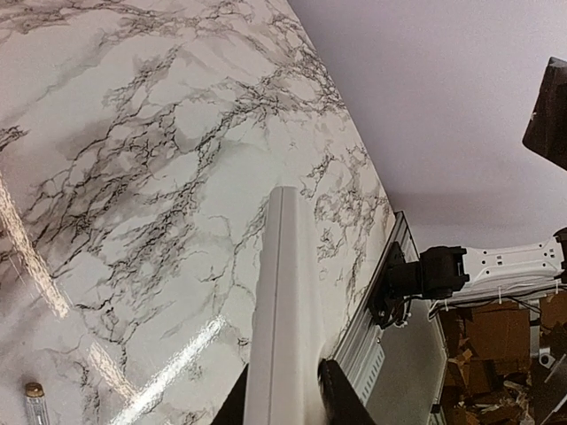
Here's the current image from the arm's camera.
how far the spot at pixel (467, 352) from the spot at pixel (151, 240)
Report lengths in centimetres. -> Roughly 225.8 centimetres.
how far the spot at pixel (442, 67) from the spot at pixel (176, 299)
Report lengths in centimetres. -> Roughly 61.0 centimetres.
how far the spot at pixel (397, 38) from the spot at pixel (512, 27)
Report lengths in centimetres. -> Roughly 24.4 centimetres.
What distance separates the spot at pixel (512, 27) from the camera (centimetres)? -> Roughly 38.2 centimetres.
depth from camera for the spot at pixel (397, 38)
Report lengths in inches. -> Roughly 20.1 inches.
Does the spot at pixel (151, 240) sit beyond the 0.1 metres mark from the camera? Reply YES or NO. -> YES.
